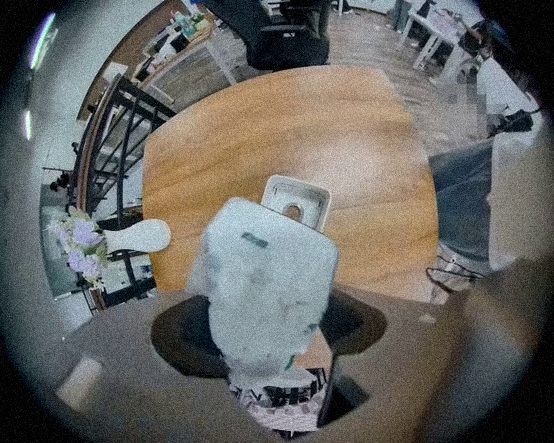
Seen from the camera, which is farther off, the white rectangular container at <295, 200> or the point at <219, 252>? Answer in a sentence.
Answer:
The white rectangular container at <295, 200> is further away.
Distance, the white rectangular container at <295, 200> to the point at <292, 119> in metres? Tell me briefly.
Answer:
Roughly 0.21 m in a straight line.
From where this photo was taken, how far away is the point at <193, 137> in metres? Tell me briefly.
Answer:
Depth: 0.34 m.
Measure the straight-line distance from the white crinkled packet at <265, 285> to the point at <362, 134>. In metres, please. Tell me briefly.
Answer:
Around 0.38 m, point to point.
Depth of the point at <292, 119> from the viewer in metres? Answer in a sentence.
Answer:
I'd say 0.29 m.
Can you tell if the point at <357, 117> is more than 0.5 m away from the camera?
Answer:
No.
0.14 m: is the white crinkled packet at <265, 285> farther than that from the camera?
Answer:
No.
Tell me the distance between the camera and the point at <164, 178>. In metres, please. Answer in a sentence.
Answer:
I'd estimate 0.37 m.
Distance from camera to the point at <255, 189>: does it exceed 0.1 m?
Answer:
Yes.
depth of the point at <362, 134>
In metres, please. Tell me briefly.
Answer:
0.26 m, roughly.
